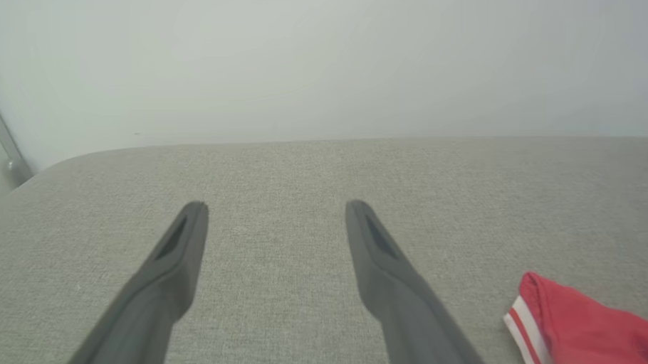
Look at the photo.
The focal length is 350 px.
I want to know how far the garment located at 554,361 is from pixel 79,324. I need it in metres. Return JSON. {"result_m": 0.274}
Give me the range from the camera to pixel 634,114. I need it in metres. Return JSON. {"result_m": 0.648}
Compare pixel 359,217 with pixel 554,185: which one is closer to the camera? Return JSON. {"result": "pixel 359,217"}
